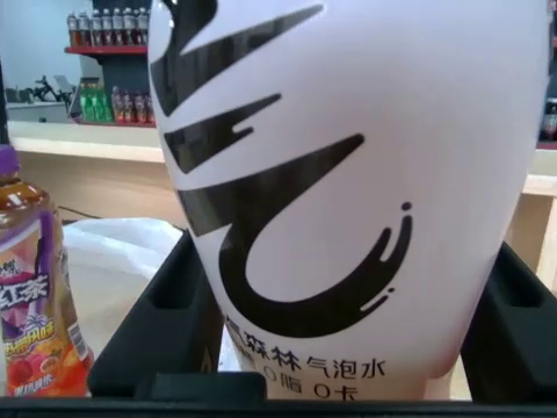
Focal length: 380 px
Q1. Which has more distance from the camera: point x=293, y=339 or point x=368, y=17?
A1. point x=293, y=339

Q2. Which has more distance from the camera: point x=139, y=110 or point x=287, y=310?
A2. point x=139, y=110

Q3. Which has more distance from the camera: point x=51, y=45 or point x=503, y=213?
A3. point x=51, y=45

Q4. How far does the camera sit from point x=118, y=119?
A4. 82.6 inches

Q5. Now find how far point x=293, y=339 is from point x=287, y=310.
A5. 0.3 inches

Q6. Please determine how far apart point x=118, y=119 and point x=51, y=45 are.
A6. 53.7 inches

